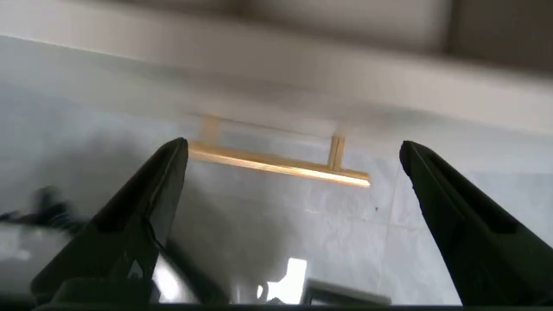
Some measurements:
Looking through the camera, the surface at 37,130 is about 25.2 inches away.
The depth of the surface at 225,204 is 25.3 inches.
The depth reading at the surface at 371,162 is 26.5 inches.
